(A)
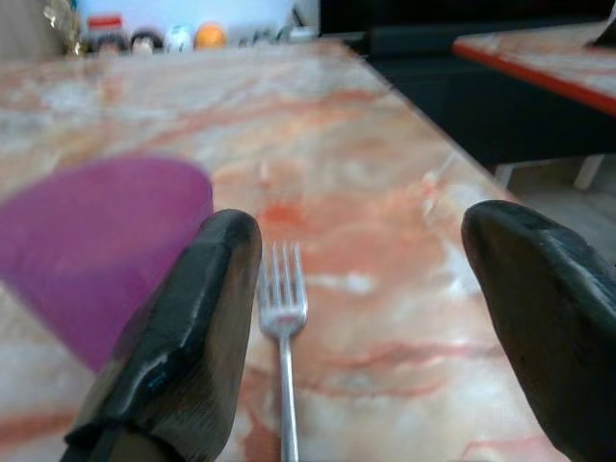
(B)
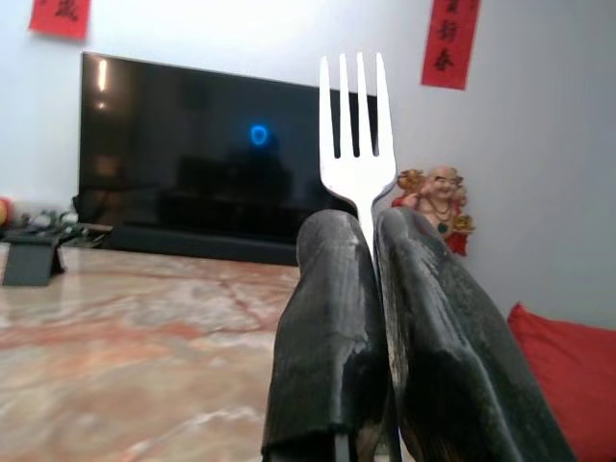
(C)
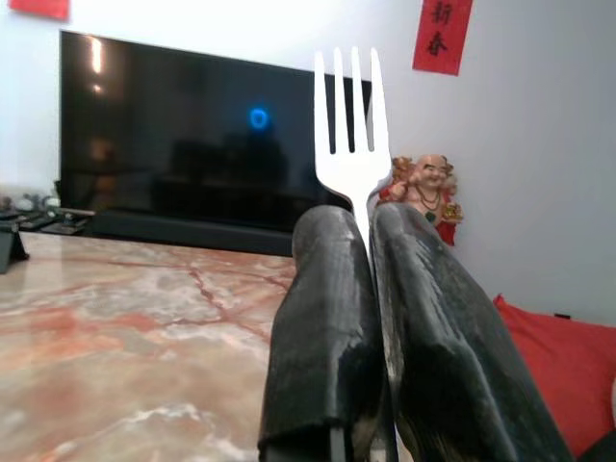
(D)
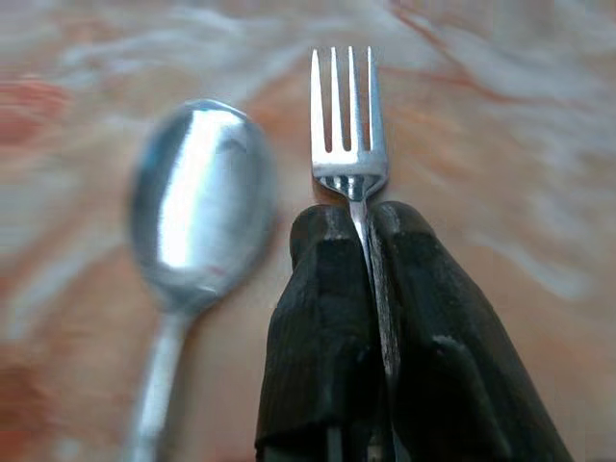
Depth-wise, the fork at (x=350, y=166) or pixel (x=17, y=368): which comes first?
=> Pixel (x=17, y=368).
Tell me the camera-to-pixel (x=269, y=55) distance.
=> About 15.7 centimeters.
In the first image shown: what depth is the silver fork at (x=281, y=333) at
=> About 17.2 centimeters.
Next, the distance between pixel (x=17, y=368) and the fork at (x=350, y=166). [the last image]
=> About 10.4 centimeters.
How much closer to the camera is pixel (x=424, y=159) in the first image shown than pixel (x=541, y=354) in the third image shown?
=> 51.1 centimeters.
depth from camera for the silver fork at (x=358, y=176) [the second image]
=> About 11.7 centimeters.
